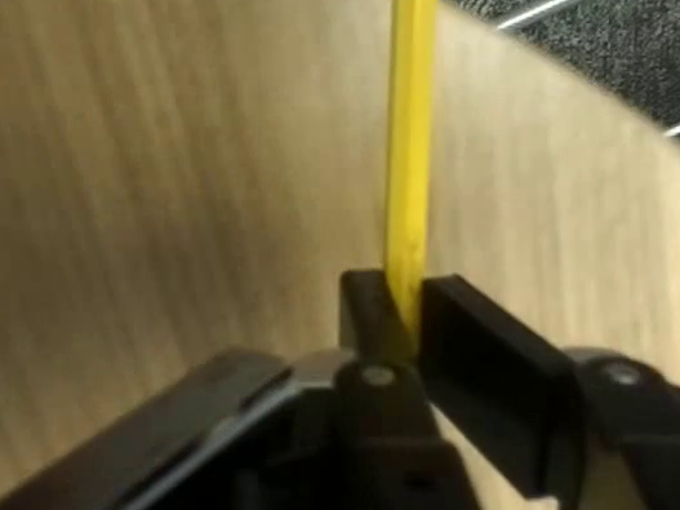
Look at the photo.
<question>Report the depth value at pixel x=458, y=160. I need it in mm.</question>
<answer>Roughly 239 millimeters.</answer>
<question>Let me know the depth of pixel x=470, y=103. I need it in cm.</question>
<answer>Roughly 23.5 centimeters.</answer>
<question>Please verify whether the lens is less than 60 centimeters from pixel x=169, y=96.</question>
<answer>Yes.</answer>
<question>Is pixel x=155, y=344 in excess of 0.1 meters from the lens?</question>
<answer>Yes.</answer>
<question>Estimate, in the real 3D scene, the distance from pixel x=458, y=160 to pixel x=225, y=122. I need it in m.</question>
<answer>Roughly 0.059 meters.</answer>
